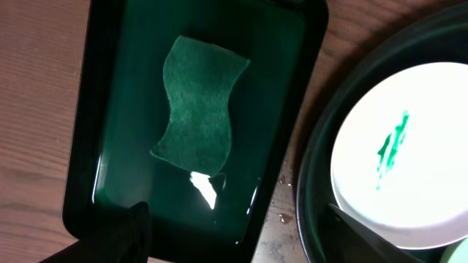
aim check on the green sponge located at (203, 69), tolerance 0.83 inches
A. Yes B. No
B
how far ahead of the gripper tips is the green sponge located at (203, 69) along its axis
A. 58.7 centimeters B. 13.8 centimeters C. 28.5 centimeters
B
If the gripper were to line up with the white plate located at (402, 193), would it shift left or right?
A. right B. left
A
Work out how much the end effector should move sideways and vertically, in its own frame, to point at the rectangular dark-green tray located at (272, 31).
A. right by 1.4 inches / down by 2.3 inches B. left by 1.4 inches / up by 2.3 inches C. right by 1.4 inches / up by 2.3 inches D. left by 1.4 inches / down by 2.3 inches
C
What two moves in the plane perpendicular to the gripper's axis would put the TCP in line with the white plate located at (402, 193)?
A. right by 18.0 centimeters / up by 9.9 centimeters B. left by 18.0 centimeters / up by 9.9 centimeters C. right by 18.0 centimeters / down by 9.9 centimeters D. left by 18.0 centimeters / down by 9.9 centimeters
C
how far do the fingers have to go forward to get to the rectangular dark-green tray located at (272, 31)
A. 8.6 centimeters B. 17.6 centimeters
B
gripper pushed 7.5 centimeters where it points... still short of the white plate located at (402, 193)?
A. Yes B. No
A
